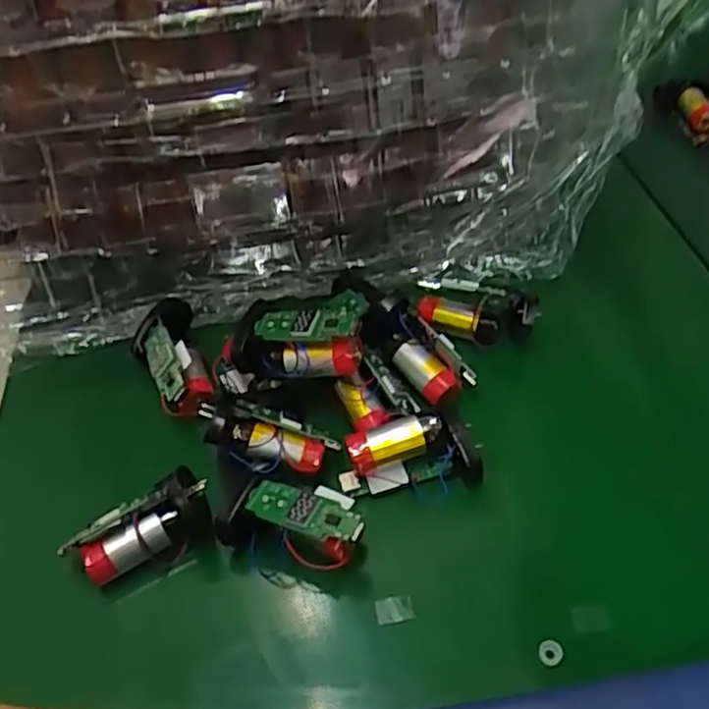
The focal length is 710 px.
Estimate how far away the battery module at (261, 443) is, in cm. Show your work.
Edges: (198, 411), (322, 466)
Actual span ~ 5.1 cm
Span in pixels = sqrt((322 - 198)**2 + (466 - 411)**2) = 136 px
Distance = focal length * actual span / span in pixels = 710 * 5.1 / 136 = 26.6 cm
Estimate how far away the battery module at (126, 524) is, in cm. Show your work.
Edges: (81, 568), (207, 487)
Actual span ~ 5.3 cm
Span in pixels = sqrt((207 - 81)**2 + (568 - 487)**2) = 150 px
Distance = focal length * actual span / span in pixels = 710 * 5.3 / 150 = 25.1 cm
